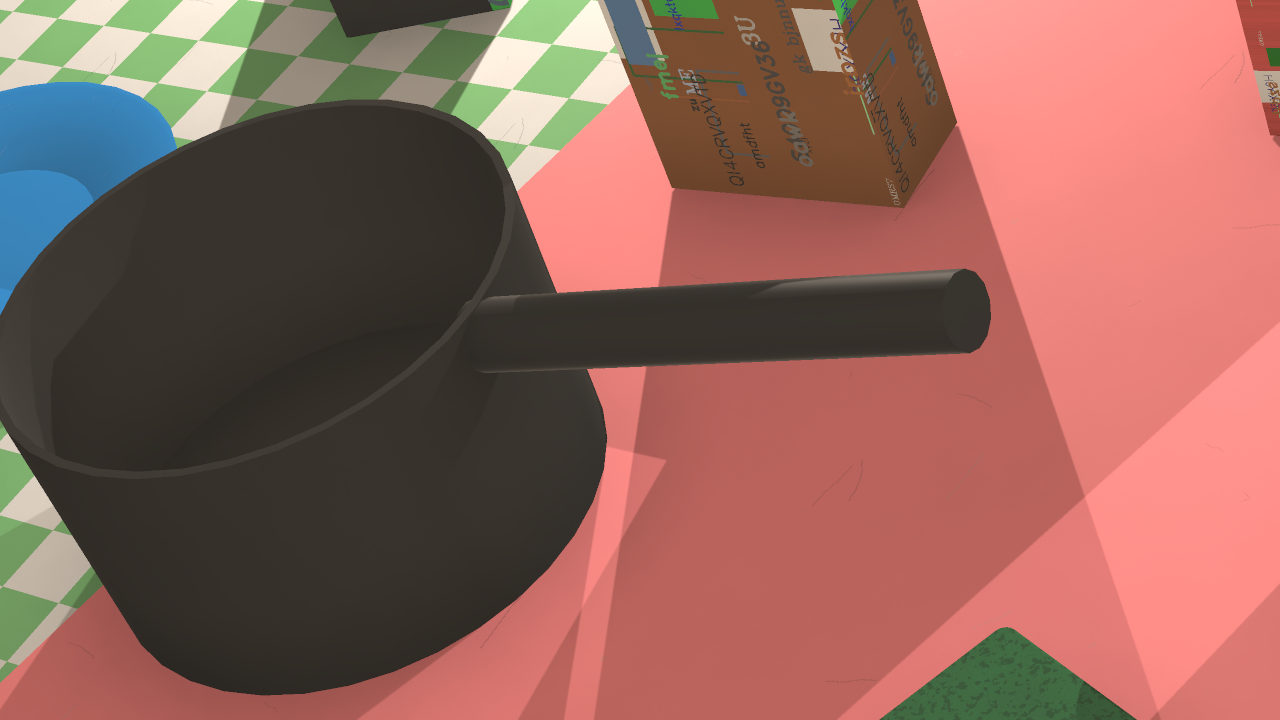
[request] How far is the point at (118, 399) from me, looking through this camera? (in inches)
[reply] 44.2 inches
[request] How far is the pot located at (310, 320) from me, looking through this camera? (in inches)
[reply] 45.6 inches
[request] How far is the point at (342, 620) from me, looking through this camera? (in inches)
[reply] 40.3 inches
[request] How far is the point at (1030, 463) from me, looking through this camera? (in inches)
[reply] 40.1 inches
